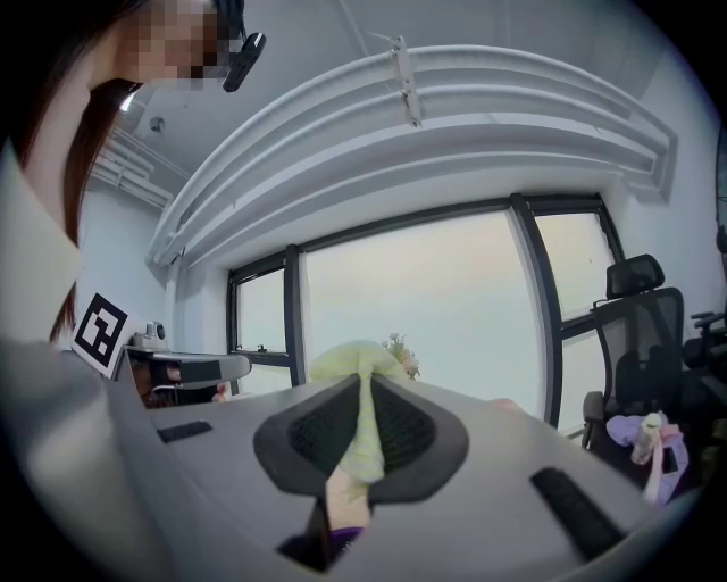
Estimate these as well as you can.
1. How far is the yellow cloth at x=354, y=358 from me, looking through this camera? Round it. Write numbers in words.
Twelve centimetres
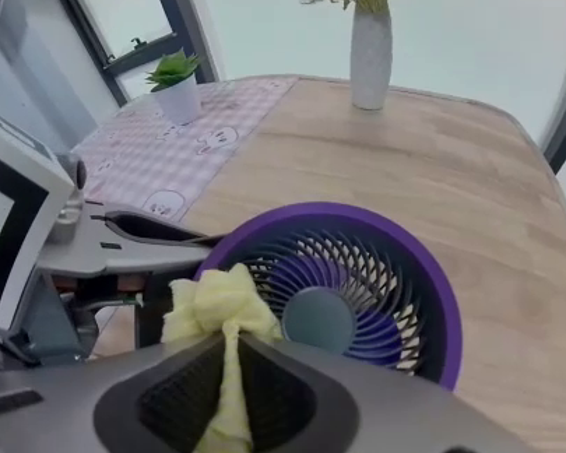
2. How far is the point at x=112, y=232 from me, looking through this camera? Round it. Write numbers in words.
Ten centimetres
